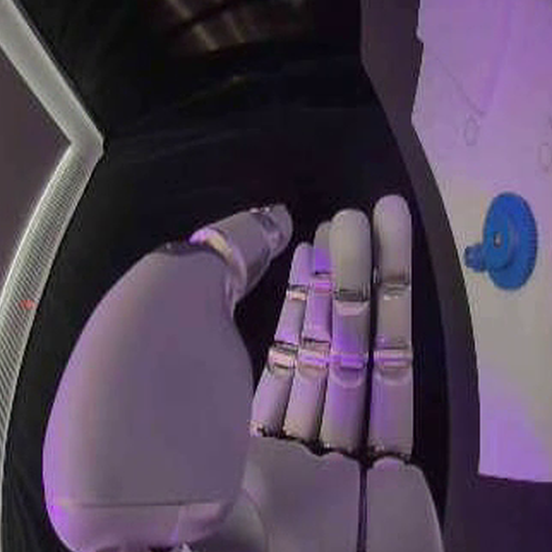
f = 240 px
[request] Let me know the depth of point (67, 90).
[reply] approximately 42 inches
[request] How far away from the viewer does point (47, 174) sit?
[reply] approximately 40 inches
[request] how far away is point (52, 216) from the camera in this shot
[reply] approximately 41 inches
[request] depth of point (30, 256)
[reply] approximately 36 inches
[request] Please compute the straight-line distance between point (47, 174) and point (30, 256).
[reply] approximately 19 inches
